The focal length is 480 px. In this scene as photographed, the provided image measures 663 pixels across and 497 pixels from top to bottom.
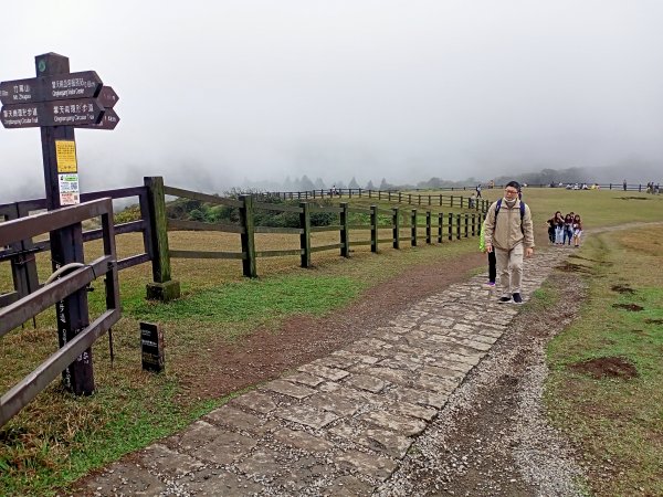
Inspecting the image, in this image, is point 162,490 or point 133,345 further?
point 133,345

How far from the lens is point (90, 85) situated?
11.2ft

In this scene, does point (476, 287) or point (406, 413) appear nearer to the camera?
point (406, 413)

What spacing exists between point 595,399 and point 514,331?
209 cm

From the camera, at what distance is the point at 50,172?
3.58m

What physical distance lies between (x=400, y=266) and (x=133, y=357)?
775 cm

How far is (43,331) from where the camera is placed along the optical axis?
4.85m

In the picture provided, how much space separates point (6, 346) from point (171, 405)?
6.48 ft

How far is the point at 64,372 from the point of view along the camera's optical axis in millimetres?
3539

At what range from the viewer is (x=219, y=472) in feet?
9.36

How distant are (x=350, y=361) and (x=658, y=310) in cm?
490

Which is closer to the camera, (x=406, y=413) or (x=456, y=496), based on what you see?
(x=456, y=496)

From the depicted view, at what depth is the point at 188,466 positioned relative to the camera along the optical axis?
2.89m

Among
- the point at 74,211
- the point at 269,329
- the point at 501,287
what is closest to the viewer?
the point at 74,211

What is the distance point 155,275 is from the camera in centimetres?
629

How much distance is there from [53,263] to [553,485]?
365 cm

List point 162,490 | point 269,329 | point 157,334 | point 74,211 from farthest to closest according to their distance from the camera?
point 269,329, point 157,334, point 74,211, point 162,490

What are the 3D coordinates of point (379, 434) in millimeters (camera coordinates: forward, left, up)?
(3381, -338, -1309)

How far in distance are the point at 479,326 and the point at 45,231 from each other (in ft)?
16.6

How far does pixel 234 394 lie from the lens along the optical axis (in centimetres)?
391

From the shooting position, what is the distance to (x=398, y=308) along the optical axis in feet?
23.3

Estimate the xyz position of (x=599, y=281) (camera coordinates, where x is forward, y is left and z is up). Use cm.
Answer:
(966, -538, -65)

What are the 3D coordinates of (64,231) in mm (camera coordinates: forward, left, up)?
(3420, 1897, 122)
